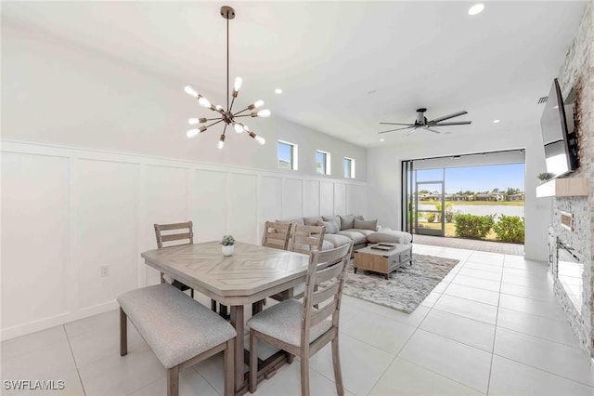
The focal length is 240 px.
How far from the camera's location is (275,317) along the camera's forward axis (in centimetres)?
173

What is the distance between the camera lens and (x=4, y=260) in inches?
90.8

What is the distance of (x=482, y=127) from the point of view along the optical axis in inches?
220

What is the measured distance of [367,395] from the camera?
167 cm

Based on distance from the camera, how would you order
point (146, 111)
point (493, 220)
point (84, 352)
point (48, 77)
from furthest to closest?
1. point (493, 220)
2. point (146, 111)
3. point (48, 77)
4. point (84, 352)

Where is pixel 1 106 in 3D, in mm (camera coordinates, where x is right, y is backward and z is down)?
(-2762, -2281, -854)

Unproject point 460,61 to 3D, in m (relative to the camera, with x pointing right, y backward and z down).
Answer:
(1.96, -2.92, -1.63)

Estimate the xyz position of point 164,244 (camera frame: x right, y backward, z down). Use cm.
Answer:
(-191, -352, 66)

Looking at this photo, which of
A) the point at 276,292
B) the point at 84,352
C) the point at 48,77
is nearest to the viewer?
the point at 276,292

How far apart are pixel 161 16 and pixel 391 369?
359 cm

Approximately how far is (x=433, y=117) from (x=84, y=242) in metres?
5.91

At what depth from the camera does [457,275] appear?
13.8 ft

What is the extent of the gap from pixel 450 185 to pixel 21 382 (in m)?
10.3

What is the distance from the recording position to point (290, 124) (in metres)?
5.29

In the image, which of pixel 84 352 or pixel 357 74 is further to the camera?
pixel 357 74

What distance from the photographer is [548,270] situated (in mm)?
4289

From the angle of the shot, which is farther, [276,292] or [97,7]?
[97,7]

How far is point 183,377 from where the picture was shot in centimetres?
182

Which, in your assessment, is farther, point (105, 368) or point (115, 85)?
point (115, 85)

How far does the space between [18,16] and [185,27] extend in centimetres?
149

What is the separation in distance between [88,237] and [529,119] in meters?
7.68

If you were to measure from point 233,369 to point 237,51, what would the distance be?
2981mm

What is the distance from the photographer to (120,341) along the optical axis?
83.2 inches
